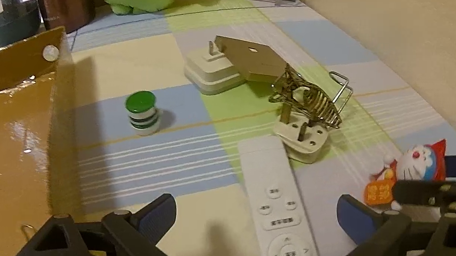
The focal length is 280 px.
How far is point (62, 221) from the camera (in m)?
0.073
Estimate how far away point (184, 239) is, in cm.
18.8
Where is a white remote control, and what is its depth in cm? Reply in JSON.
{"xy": [286, 241], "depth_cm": 18.9}
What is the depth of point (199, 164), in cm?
23.8
